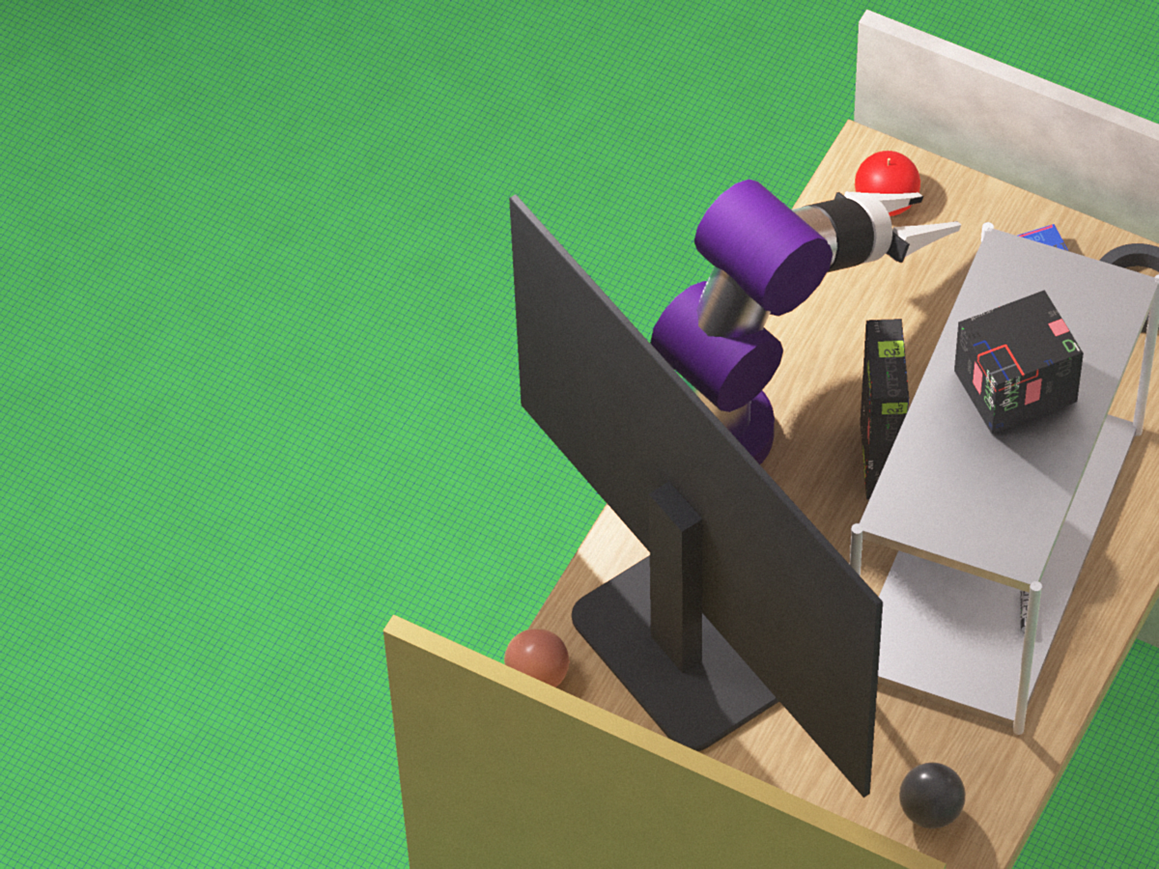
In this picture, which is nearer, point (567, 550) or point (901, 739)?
point (901, 739)

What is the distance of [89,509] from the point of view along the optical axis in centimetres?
569.9

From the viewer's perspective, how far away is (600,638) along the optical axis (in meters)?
4.55

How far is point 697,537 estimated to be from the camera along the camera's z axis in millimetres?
4330

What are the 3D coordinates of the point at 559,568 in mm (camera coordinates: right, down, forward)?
(-25, 171, 5634)

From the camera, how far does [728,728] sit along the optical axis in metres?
4.49

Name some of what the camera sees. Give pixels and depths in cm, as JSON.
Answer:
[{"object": "ball", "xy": [932, 796], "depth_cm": 437.8}, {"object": "monitor", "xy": [705, 526], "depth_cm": 431.7}]

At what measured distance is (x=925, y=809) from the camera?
4.38 metres

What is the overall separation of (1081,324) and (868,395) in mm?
247

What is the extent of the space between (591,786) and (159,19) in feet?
7.34

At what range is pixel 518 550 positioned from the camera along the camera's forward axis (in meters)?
5.65

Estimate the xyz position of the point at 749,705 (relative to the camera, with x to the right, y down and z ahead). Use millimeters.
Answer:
(175, 277, 4501)

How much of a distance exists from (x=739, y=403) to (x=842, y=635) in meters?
0.48

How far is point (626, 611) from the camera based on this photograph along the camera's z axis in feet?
14.98

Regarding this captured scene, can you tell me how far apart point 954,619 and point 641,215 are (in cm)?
151.2

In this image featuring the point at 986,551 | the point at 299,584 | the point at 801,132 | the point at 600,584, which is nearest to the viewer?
the point at 986,551

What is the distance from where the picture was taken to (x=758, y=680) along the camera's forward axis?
14.822 feet

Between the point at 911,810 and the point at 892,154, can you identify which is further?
the point at 892,154
